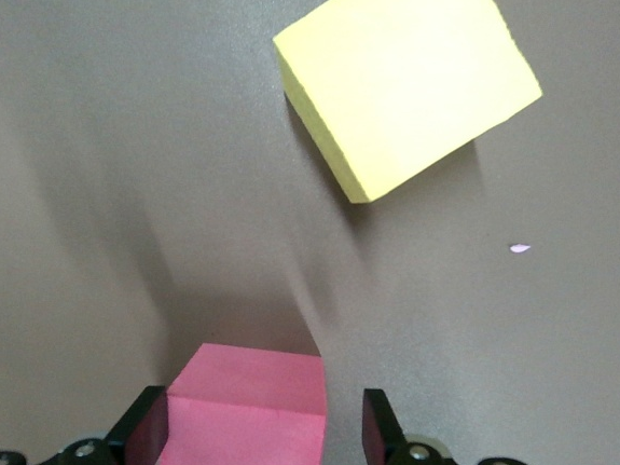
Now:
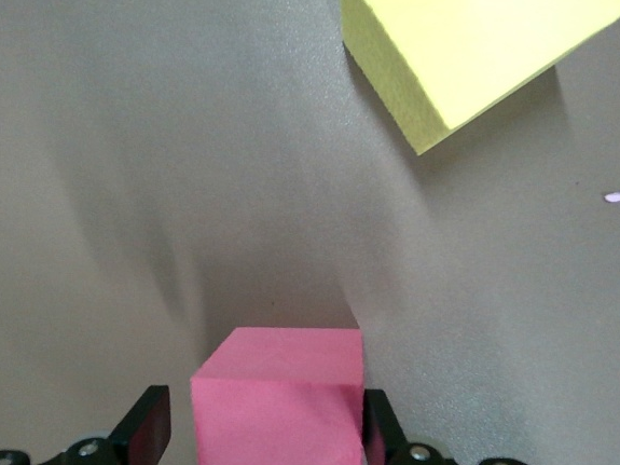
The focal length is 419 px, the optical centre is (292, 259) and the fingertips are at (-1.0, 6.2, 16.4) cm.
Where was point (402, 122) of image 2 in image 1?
[336, 174]
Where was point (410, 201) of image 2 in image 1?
[344, 242]
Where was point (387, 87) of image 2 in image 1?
[322, 144]
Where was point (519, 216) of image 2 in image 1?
[438, 261]
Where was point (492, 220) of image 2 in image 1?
[416, 263]
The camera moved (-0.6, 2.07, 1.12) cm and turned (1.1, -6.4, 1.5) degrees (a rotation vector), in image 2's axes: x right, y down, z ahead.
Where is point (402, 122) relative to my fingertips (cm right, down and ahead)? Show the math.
Same point in image 1: (336, 174)
Lens distortion: small
With the camera's turn undone = (336, 174) rotated by (-1.1, 6.4, -1.5) degrees = (382, 179)
Shift in y = 179 - 122 = 57 px
Pixels from centre = 179 - 259 = -80 px
Depth = (focal length * move down - pixels from centre * move ahead) / shift = (419 * 2.07 - (-80) * 1.12) / 57 = (867.33 - (-89.6)) / 57 = 956.93 / 57 = 16.8 cm
Right of the camera = (x - centre x) * depth / focal length = (402 - 292) * 16.8 / 419 = 4.4 cm
Down from the camera = (y - centre y) * depth / focal length = (122 - 259) * 16.8 / 419 = -5.5 cm
From the fingertips = (right, down, depth) - fingertips = (4.4, -5.5, 16.8) - (-1.0, 6.2, 16.4) = (5.4, -11.7, 0.4) cm
Would the fingertips close on that exact spot? no
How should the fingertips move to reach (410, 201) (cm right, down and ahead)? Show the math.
Same point in image 1: (344, 242)
Lens distortion: small
With the camera's turn undone = (344, 242) rotated by (-1.1, 6.4, -1.5) degrees = (392, 248)
Shift in y = 248 - 201 = 47 px
Pixels from centre = 248 - 259 = -11 px
Depth = (focal length * move down - pixels from centre * move ahead) / shift = (419 * 2.07 - (-11) * 1.12) / 47 = (867.33 - (-12.32)) / 47 = 879.65 / 47 = 18.7 cm
Right of the camera = (x - centre x) * depth / focal length = (410 - 292) * 18.7 / 419 = 5.3 cm
Down from the camera = (y - centre y) * depth / focal length = (201 - 259) * 18.7 / 419 = -2.6 cm
From the fingertips = (right, down, depth) - fingertips = (5.3, -2.6, 18.7) - (-1.0, 6.2, 16.4) = (6.3, -8.8, 2.3) cm
Would the fingertips close on that exact spot? no
